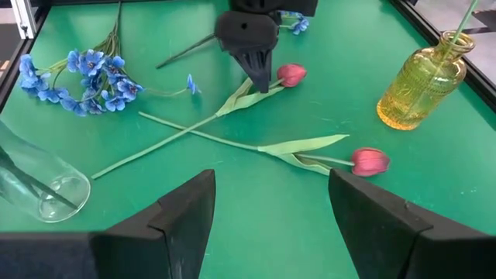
Assuming x increases rightward, does the vase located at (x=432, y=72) have a larger x-coordinate than the image's centre pixel? -> yes
If the vase were moved farther out on its current side of the gripper, which way would it go in the image, right or left? -> right
